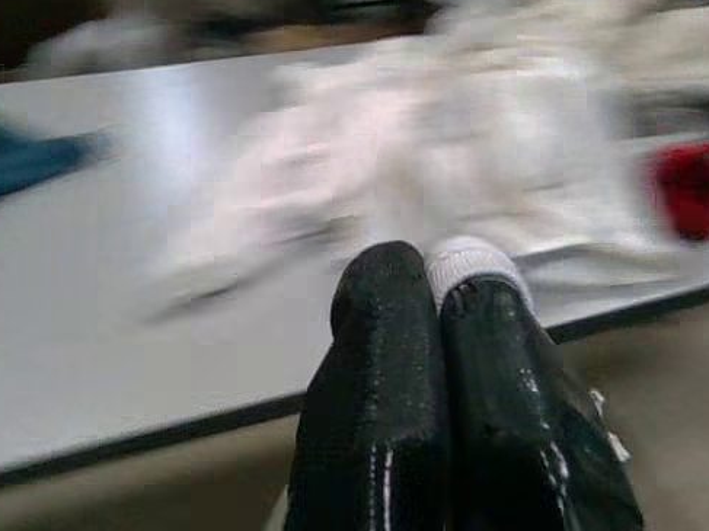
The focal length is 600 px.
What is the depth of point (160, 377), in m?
0.311
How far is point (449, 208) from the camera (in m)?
0.354
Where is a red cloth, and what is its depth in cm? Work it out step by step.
Position in the image: (695, 178)
Endpoints: (695, 146), (695, 239)
Apparent size = 239 - 146 = 93 px
True size: about 6.2 cm
Depth = focal length * true size / apparent size = 600 * 6.2 / 93 = 40.0 cm
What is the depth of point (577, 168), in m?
0.401
